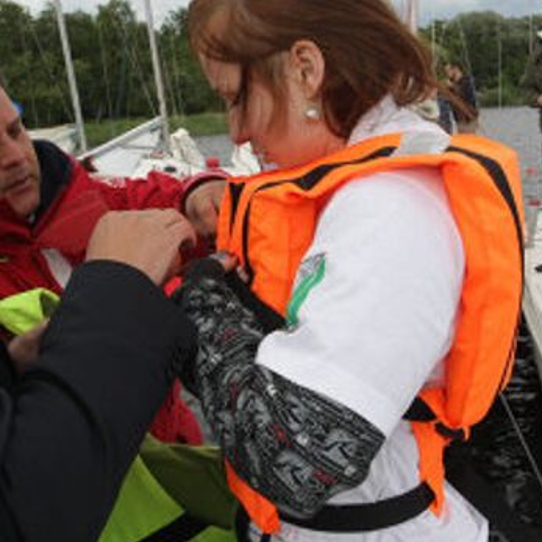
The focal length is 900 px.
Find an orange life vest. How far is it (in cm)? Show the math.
Position in the image: (486, 283)
Edge pixels: (320, 161), (492, 399)
Apparent size = sqrt((492 - 320)^2 + (399 - 161)^2) = 294 px
Actual size: about 38.1 cm
Distance = focal length * actual size / apparent size = 900 * 38.1 / 294 = 116.6 cm
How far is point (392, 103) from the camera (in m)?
1.283
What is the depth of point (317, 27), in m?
1.216
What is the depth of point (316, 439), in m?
1.046
